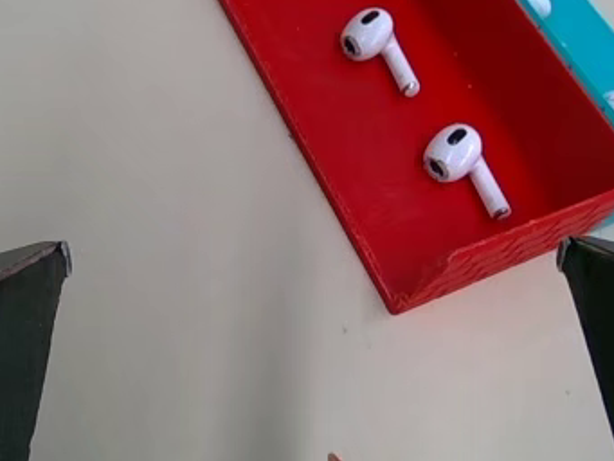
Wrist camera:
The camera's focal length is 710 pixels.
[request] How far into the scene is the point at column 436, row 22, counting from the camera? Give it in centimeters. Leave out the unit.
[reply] 26.7
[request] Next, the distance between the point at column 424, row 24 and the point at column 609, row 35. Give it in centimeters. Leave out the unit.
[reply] 8.8
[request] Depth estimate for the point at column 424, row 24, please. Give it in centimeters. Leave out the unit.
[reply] 26.9
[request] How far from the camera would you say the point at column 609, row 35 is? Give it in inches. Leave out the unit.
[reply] 11.8
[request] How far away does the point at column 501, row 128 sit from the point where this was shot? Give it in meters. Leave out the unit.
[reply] 0.257
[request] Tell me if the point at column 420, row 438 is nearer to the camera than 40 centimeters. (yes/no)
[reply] yes
